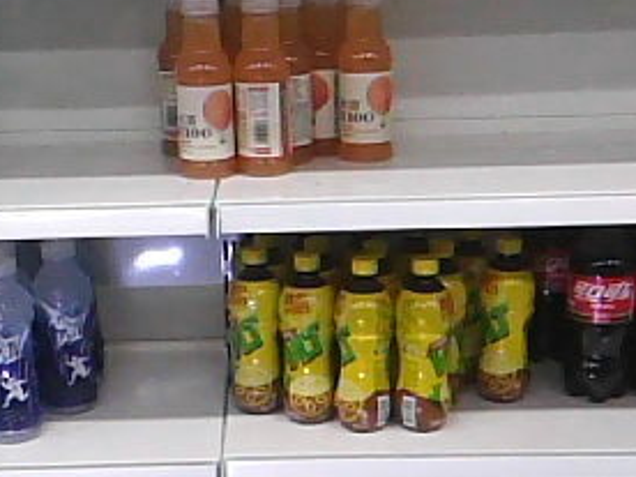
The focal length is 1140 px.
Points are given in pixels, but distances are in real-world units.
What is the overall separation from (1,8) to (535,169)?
0.699m

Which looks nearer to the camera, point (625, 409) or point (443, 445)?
point (443, 445)

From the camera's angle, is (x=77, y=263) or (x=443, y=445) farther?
(x=77, y=263)

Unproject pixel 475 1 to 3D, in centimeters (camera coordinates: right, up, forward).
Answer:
(19.8, 29.8, 147.8)

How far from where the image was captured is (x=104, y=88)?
4.904ft

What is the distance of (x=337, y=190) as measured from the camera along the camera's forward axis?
1.229 metres

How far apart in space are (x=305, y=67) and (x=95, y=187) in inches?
11.01

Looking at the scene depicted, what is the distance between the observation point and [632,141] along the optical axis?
143.0 cm

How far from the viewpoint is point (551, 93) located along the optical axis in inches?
59.37

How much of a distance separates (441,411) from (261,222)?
1.063 ft

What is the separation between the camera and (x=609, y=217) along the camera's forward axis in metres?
1.195

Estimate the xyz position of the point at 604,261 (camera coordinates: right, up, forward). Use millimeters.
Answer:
(335, -29, 1357)

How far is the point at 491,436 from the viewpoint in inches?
51.43

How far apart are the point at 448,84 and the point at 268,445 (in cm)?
53.3

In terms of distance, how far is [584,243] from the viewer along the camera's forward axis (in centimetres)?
137.3

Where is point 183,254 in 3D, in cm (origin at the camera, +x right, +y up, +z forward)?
(-18.6, -2.3, 156.3)

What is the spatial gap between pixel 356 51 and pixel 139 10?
1.022 feet

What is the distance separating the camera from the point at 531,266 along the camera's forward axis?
140.0 cm

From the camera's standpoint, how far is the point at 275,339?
53.49 inches

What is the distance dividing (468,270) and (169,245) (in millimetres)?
423
